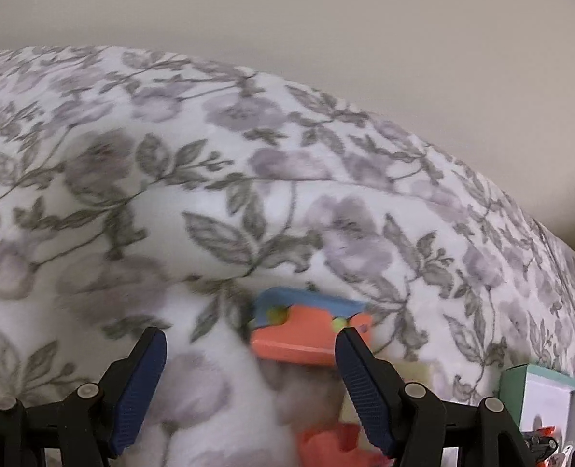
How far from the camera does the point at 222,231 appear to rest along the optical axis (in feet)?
0.628

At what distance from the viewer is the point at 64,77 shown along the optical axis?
9.60 inches

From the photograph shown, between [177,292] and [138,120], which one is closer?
[177,292]

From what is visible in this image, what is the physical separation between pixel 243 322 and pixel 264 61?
0.981 feet

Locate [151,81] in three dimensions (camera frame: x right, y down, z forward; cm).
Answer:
(-13.7, -16.5, 26.2)

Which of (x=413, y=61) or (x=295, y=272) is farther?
(x=413, y=61)

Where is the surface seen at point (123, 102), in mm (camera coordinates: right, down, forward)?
(-154, -133, 237)

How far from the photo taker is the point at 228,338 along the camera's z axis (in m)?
0.160

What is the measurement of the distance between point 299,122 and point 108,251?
0.205 meters

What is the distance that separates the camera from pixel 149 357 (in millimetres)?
91

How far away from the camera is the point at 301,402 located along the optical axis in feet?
0.499

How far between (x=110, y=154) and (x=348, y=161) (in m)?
0.204

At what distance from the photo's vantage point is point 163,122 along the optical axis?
0.233 metres

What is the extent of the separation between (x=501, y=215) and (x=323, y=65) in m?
0.286

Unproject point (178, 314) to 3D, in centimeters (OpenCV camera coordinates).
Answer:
(-6.2, 4.6, 15.7)

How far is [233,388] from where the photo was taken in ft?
0.480

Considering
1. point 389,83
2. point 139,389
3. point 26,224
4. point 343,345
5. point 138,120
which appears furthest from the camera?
point 389,83

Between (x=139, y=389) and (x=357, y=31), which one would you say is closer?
(x=139, y=389)

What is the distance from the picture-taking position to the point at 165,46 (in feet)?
1.005

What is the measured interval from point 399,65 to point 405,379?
1.031 feet

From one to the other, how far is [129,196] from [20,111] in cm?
20.7

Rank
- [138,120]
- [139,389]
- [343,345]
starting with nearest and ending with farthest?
1. [139,389]
2. [343,345]
3. [138,120]

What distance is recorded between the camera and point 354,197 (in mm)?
236
